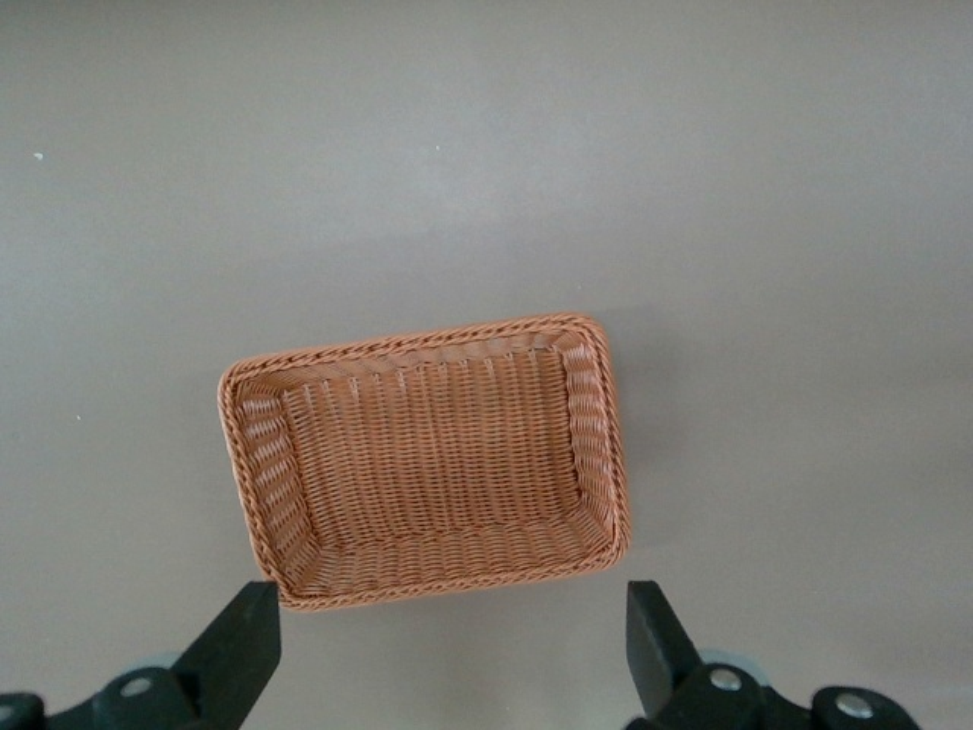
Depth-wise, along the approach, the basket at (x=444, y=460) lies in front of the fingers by 41.1 centimetres.
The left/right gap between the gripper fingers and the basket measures 3.6 centimetres left.
